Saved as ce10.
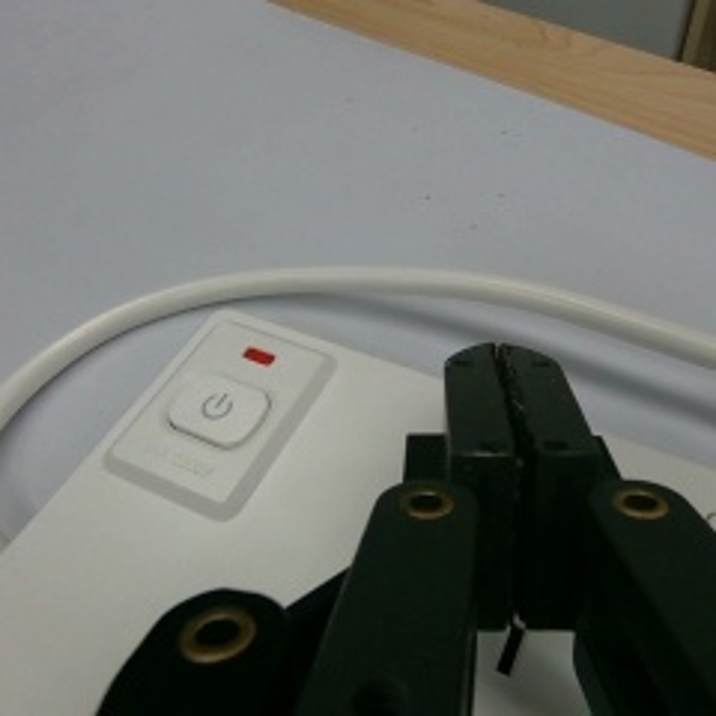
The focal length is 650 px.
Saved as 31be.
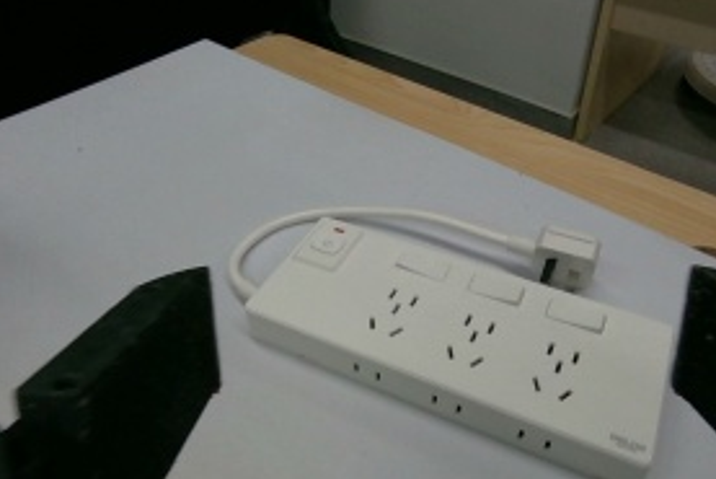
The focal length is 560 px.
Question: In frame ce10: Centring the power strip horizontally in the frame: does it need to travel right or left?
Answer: Right.

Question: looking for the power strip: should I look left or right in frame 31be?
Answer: Right.

